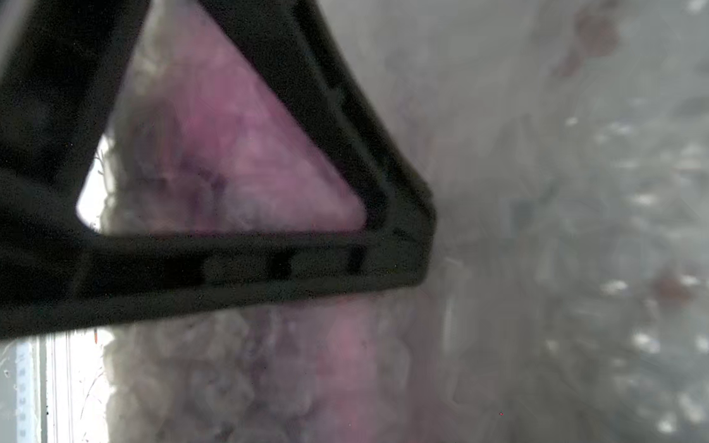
The point at <595, 107> is less than 20 centimetres from camera, true? Return a boolean.
=> True
The point at <531, 79> is less than 4 centimetres from camera, true? Return a boolean.
=> False
The point at <350, 247> is less than 6 centimetres from camera, true? Return a boolean.
=> False
The point at <558, 441> is less than 11 centimetres from camera, true? Return a boolean.
=> True
The point at <657, 101> is less than 5 centimetres from camera, true? Return a boolean.
=> False
The point at <501, 422> is less than 4 centimetres from camera, true? Return a boolean.
=> False
Give me the depth of the point at <639, 117>. [centimeters] A rough figure will do. Spell it out.
=> Eight centimetres.
Report the point-to-point distance between the point at <531, 79> and the point at <657, 101>. [centimeters] A rough figure will do. Spell it out.
=> Two centimetres.
